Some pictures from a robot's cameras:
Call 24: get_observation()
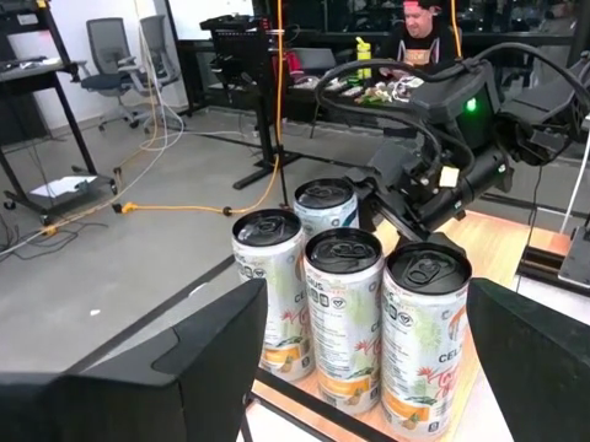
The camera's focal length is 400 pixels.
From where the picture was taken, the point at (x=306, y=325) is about 1.1 ft away.
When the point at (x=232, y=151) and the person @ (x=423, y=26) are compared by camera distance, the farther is the point at (x=232, y=151).
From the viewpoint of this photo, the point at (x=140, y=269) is 7.5 ft away.
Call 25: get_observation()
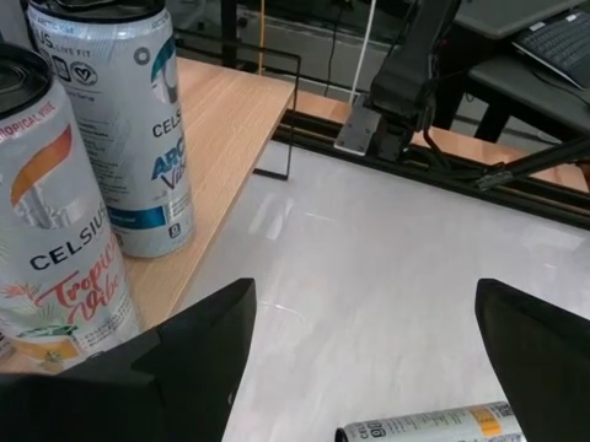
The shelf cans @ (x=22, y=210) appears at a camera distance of 0.4 ft.
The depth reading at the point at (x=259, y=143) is 1.2 ft.
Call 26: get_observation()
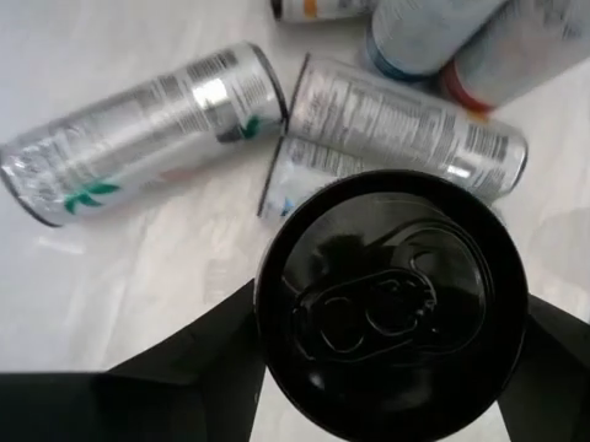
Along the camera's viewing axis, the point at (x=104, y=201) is 0.7 ft out.
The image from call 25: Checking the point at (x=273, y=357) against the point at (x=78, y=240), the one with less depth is the point at (x=78, y=240).
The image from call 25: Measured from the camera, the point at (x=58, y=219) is 0.5 ft away.
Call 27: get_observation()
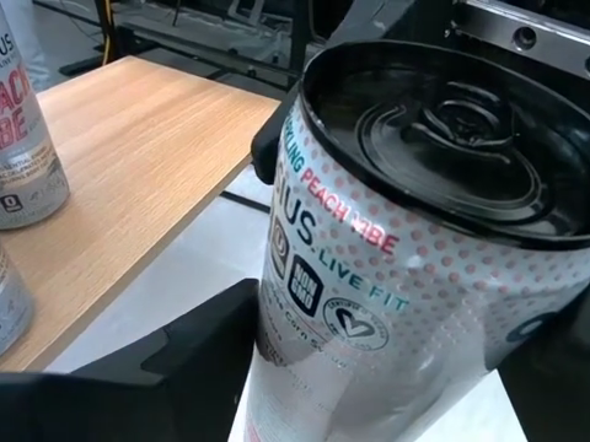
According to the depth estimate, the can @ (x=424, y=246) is 0.2 ft from the camera.
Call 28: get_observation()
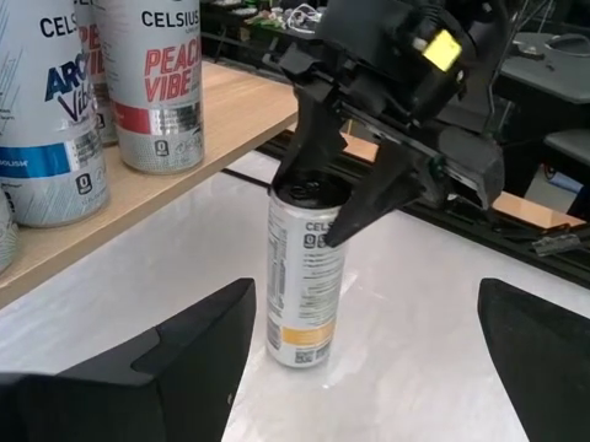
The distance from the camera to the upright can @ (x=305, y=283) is 0.9 ft.
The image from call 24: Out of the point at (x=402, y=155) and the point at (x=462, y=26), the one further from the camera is the point at (x=462, y=26).
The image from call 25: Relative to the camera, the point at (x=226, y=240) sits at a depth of 1.6 ft.
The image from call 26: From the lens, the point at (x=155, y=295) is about 0.9 ft away.
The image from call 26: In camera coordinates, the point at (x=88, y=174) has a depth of 0.7 ft.
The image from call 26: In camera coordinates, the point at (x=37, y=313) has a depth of 0.9 ft.
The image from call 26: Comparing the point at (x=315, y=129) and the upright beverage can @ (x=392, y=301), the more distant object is the point at (x=315, y=129).
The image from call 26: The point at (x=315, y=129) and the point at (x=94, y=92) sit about 0.5 ft from each other.
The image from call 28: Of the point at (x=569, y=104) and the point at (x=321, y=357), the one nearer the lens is the point at (x=321, y=357).
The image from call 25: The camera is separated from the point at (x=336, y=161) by 2.0 ft.
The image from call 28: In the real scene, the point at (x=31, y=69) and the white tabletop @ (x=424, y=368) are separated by 1.1 ft, point to point.
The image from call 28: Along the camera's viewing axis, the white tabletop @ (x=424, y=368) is 1.1 ft out.
